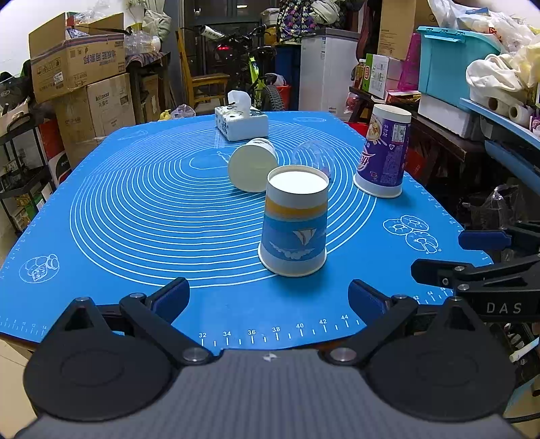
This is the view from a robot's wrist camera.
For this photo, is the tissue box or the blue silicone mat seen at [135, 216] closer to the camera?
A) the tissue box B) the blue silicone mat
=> B)
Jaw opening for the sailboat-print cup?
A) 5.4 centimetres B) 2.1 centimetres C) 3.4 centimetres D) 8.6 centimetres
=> A)
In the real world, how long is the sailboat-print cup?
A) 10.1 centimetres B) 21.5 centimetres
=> A)
